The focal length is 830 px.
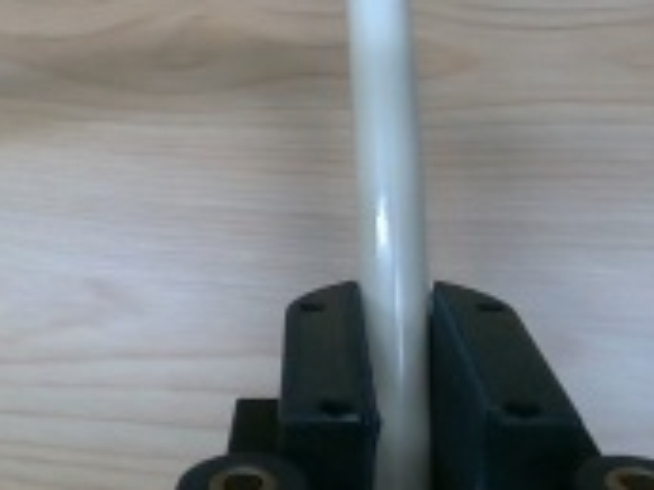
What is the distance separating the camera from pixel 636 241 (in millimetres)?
152

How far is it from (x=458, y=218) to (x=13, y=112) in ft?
0.311

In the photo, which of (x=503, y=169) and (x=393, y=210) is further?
(x=503, y=169)

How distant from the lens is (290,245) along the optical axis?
0.514 ft

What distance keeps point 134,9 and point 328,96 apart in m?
0.049

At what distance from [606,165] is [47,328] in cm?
10.9

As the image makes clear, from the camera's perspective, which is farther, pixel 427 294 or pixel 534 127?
pixel 534 127

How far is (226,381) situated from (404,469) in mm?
60

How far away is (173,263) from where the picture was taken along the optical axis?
0.514ft

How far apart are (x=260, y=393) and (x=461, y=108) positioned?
0.226ft

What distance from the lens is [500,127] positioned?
0.164 meters

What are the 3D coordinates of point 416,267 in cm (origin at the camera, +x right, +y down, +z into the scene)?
(1.1, 0.3, 10.2)

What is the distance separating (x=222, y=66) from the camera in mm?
175

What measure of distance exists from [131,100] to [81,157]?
1.6cm

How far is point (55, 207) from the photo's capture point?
16.4 cm

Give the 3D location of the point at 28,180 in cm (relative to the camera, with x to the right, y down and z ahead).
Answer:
(-6.0, -1.3, 16.7)

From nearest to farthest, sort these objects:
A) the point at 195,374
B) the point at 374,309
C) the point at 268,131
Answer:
the point at 374,309
the point at 195,374
the point at 268,131

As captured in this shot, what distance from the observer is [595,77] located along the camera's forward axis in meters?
0.167

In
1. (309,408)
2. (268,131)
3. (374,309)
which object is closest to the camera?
(309,408)

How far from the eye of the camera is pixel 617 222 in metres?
0.153

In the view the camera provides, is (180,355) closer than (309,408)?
No

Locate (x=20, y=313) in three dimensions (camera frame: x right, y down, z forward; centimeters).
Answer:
(-5.8, 1.3, 15.5)

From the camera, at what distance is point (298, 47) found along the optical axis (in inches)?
6.92
